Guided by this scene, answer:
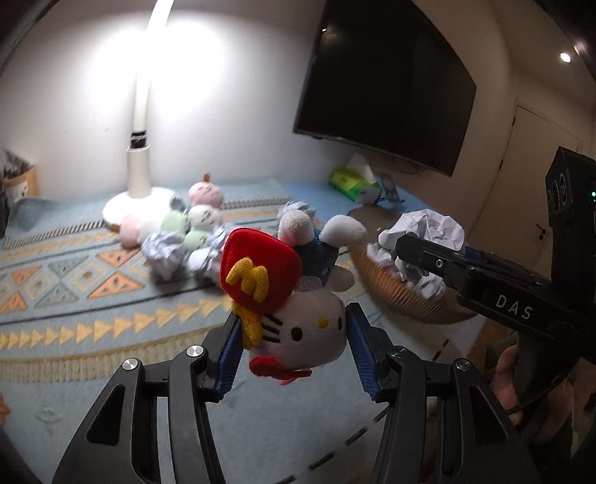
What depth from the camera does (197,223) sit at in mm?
286

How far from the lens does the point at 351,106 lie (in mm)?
446

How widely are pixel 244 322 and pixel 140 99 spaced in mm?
407

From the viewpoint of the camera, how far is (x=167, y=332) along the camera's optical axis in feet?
0.65

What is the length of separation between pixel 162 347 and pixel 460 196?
1.84m

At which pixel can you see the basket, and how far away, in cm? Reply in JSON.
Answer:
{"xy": [395, 294], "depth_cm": 23.0}

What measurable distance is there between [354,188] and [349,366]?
0.50 metres

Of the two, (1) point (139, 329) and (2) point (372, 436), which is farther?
(1) point (139, 329)

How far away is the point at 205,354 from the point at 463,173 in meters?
1.67

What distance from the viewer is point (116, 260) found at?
24.9cm

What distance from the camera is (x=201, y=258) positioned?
0.25m

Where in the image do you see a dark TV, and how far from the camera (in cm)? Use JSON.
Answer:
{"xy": [384, 82], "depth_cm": 43.9}

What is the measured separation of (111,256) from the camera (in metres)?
0.25

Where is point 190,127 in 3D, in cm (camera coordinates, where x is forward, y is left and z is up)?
(39.8, 22.0, 25.6)

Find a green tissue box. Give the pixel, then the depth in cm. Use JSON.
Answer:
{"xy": [350, 182], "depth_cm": 61.9}

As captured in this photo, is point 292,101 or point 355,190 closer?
point 292,101

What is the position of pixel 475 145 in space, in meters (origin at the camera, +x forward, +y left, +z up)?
(1.059, -1.195, 0.685)

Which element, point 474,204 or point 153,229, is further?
point 474,204

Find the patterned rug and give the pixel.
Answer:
(75, 283)

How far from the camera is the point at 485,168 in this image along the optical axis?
136.5cm

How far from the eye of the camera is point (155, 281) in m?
0.24

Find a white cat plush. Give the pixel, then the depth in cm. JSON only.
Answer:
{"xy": [306, 328], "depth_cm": 9.4}
